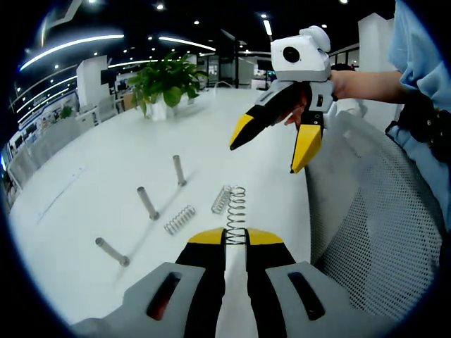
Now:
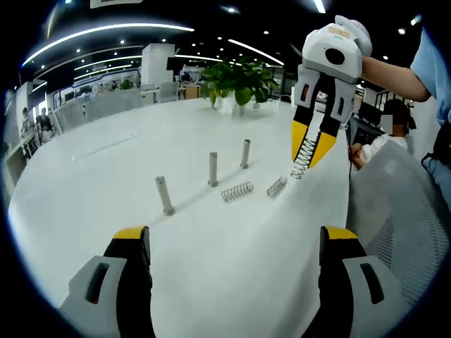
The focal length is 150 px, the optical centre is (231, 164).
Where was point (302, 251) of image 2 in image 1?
hidden
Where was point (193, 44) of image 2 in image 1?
[124, 51]
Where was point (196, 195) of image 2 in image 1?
[142, 234]
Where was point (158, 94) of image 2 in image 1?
[97, 113]
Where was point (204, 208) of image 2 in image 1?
[153, 248]
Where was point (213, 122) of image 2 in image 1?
[147, 135]
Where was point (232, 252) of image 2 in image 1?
hidden
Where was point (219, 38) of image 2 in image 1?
[149, 38]
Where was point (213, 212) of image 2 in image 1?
[163, 250]
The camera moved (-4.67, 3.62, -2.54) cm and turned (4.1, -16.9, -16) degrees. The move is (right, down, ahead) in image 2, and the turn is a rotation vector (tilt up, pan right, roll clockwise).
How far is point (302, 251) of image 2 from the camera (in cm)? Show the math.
Same point in image 1: hidden, so can't triangulate
Estimated depth ≈ 15.0 cm
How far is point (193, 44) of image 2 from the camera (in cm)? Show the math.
Same point in image 1: (124, 51)
Lens distortion: too large to triangulate
Estimated depth ≈ 426.1 cm
